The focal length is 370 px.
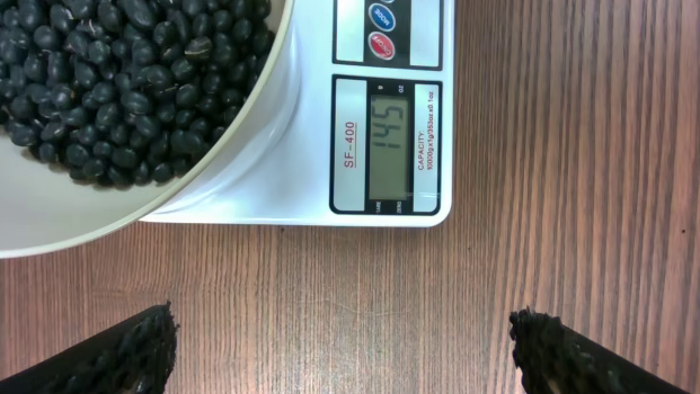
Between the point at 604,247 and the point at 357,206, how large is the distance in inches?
5.52

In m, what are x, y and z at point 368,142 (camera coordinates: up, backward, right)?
(0.027, -0.179, 0.009)

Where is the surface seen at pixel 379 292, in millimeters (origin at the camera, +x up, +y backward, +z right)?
(-52, -199, 16)

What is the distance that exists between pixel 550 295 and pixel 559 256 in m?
0.022

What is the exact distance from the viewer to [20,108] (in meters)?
0.148

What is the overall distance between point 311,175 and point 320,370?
108 millimetres

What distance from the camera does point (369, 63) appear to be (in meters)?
0.180

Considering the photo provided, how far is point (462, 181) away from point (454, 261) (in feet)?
0.144

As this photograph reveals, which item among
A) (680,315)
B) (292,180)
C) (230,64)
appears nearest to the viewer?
(230,64)

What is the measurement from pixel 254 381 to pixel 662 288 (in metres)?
0.231

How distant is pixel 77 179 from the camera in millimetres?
151

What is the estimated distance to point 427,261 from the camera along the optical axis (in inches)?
7.83

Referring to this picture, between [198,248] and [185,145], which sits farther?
[198,248]

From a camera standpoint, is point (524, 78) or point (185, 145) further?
point (524, 78)

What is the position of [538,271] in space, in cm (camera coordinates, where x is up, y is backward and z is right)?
(-4.1, -19.9, 10.3)

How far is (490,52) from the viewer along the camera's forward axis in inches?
7.87

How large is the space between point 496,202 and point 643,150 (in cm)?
8.7

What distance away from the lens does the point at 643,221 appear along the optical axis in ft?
0.651

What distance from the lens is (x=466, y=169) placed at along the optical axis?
199mm

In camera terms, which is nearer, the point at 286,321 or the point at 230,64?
the point at 230,64

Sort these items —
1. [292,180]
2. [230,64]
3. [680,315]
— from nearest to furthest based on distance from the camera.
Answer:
[230,64] → [292,180] → [680,315]

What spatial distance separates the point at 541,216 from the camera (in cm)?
19.9

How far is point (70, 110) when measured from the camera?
5.73 inches
